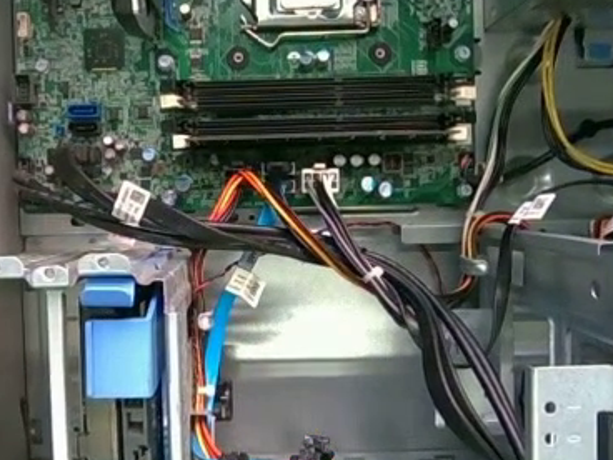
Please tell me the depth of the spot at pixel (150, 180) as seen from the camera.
34.7 centimeters
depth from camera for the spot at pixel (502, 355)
30.7 centimeters
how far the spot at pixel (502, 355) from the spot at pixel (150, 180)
19.4 centimeters
